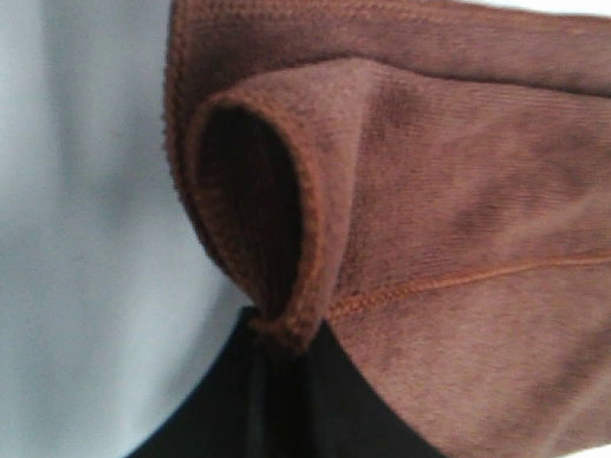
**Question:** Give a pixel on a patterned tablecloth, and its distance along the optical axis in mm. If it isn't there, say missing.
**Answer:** missing

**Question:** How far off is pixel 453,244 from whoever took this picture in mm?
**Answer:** Approximately 184 millimetres

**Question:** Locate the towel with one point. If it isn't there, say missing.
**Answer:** 470,247

